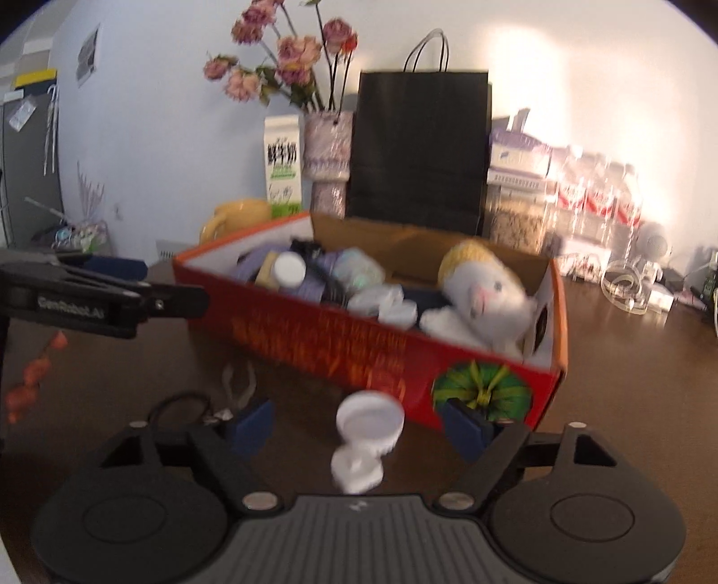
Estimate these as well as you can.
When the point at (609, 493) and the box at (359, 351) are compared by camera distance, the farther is the box at (359, 351).
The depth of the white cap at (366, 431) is 7 inches.
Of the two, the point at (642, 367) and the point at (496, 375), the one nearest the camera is the point at (496, 375).
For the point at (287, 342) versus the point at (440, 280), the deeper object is the point at (440, 280).
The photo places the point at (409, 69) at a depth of 21 inches.
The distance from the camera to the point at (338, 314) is 8 inches.
